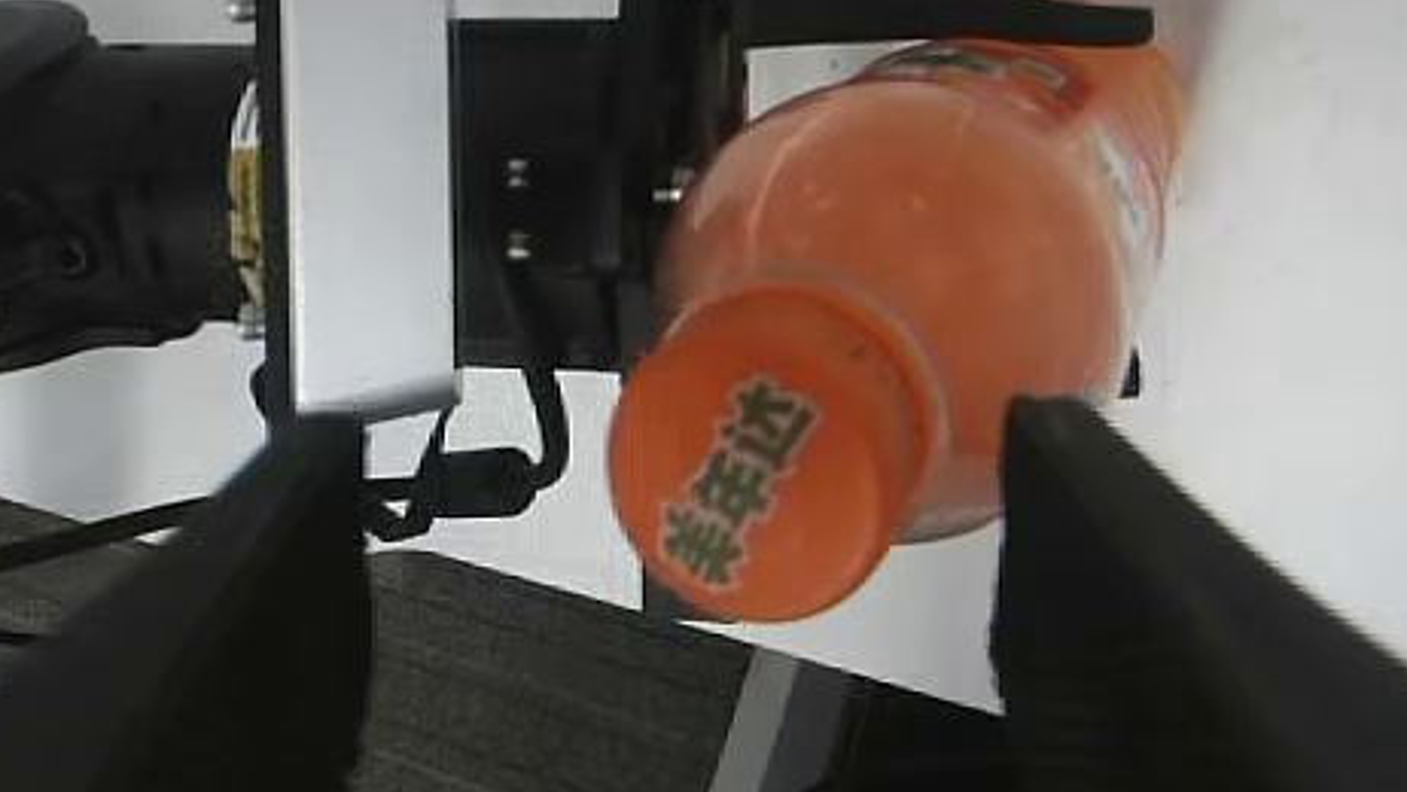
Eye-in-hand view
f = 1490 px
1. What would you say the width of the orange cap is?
Around 29 mm, I'd say.
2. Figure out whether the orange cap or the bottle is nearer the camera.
The orange cap is in front.
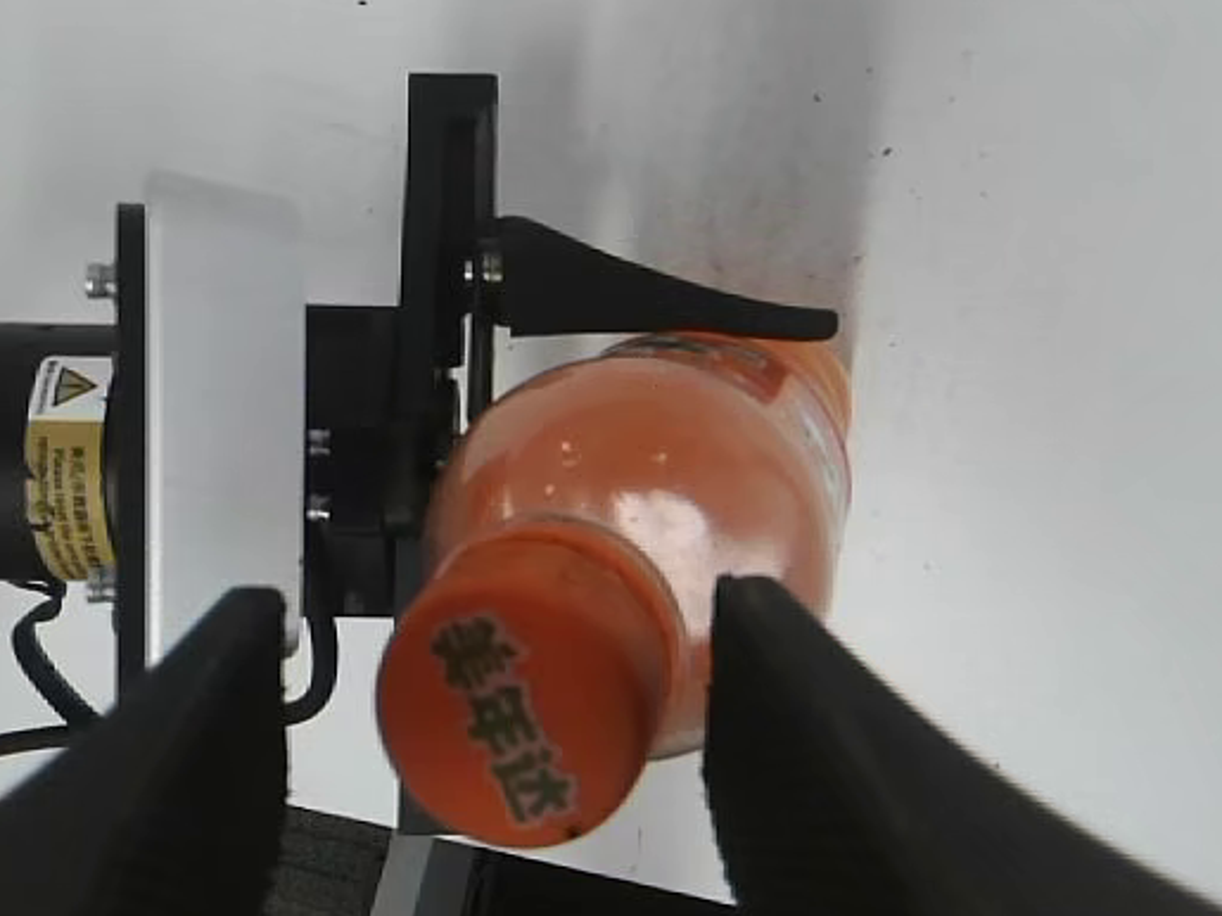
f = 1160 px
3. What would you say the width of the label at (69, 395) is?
Around 14 mm, I'd say.
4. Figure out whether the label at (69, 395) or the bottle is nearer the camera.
The bottle is in front.
